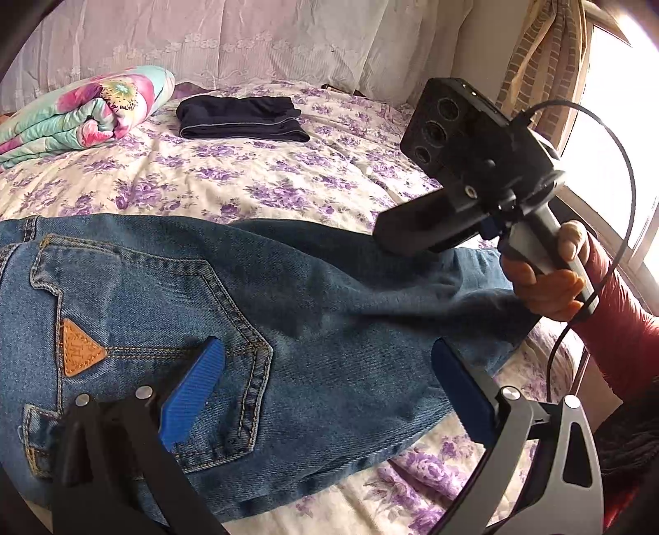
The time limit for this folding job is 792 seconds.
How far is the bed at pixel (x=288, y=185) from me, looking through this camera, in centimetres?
28.6

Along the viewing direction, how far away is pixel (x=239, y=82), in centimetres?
56.6

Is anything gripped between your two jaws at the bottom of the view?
No, nothing is gripped between them.

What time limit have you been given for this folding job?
The time limit is 792 seconds.

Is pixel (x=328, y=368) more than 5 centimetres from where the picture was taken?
Yes.

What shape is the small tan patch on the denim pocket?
A triangle.

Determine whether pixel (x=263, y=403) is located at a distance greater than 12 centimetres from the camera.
No.

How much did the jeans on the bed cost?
Can't tell from the photo.

